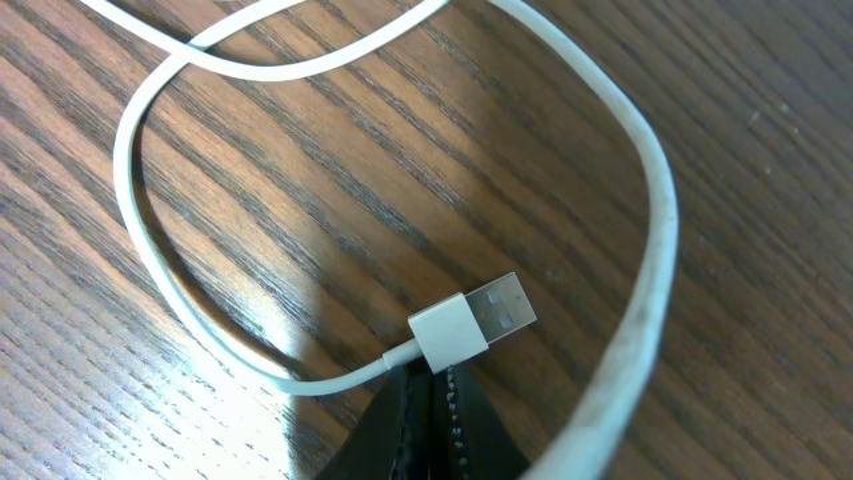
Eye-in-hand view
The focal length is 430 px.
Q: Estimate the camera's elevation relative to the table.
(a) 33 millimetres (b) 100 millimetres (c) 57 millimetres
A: b
